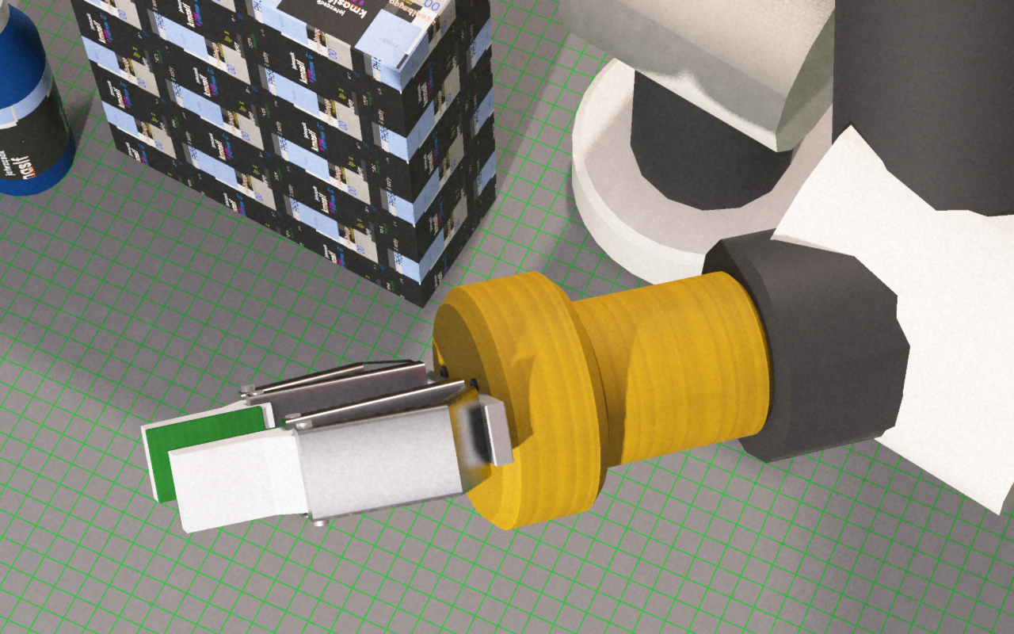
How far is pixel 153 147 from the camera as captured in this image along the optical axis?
1105 millimetres

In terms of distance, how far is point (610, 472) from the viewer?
3.471ft

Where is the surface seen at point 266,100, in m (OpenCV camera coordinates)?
(-0.098, -0.088, 0.999)

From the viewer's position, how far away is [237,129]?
103.9cm

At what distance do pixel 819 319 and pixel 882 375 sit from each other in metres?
0.028

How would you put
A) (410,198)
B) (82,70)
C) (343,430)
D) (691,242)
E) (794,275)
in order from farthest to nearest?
(82,70) → (691,242) → (410,198) → (794,275) → (343,430)

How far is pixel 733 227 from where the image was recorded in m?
1.070

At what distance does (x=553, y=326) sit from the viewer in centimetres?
73.5

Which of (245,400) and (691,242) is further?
(691,242)

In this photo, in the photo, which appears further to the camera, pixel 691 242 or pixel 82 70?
pixel 82 70

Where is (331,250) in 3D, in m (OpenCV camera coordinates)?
(-0.078, -0.029, 1.094)

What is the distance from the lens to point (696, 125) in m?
1.014

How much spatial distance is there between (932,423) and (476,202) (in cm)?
36.4

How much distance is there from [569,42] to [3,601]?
36.7 centimetres

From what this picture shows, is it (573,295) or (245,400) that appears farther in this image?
(573,295)

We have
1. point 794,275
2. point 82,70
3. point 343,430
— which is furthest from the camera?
point 82,70

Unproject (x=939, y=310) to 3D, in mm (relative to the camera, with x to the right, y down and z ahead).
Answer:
(133, -2, 758)

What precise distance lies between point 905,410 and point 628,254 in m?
0.324

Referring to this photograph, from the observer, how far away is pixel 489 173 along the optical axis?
3.573 ft

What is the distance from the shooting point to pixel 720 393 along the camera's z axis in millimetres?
756

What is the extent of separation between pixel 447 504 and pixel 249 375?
107mm

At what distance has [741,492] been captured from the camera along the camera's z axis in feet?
3.455

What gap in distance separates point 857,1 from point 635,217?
11.82 inches
